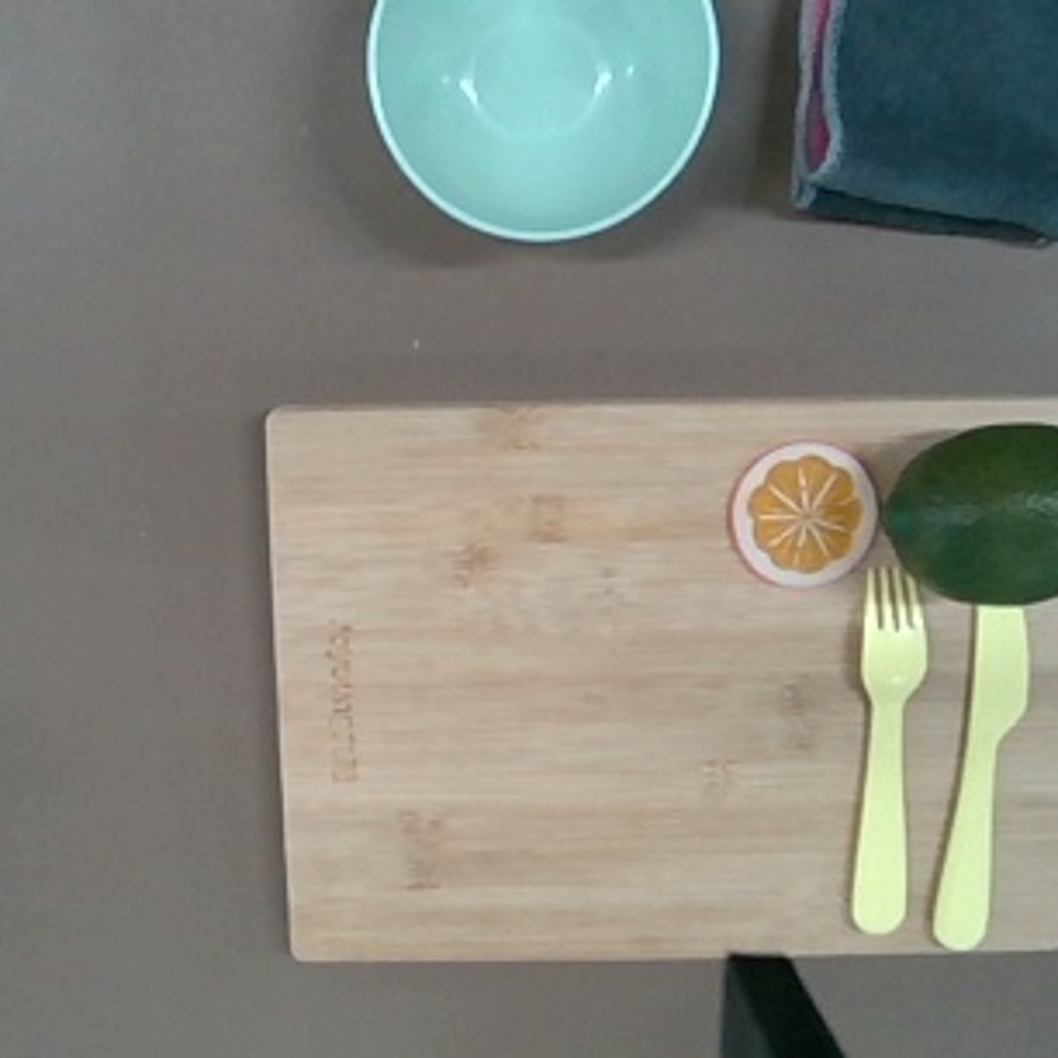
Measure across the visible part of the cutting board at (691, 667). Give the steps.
Real span ~ 23.6 cm
Edges: (687, 406), (696, 956)
Span in the image = sqrt((696 - 687)**2 + (956 - 406)**2) = 550 px
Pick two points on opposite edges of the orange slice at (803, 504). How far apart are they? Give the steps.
Real span ~ 5.6 cm
Edges: (803, 444), (803, 586)
Span in the image = 586 - 444 = 142 px
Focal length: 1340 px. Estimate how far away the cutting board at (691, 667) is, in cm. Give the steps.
Distance = focal length * real span / span in the image = 1340 * 23.6 / 550 = 57.5 cm
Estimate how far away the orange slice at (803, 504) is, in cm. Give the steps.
Distance = focal length * real span / span in the image = 1340 * 5.6 / 142 = 52.8 cm
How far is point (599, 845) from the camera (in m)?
0.560
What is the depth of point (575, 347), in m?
0.529
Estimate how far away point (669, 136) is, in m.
0.469
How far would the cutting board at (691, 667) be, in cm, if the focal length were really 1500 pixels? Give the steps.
Distance = focal length * real span / span in the image = 1500 * 23.6 / 550 = 64.4 cm
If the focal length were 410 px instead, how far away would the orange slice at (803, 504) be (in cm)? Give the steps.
Distance = focal length * real span / span in the image = 410 * 5.6 / 142 = 16.2 cm
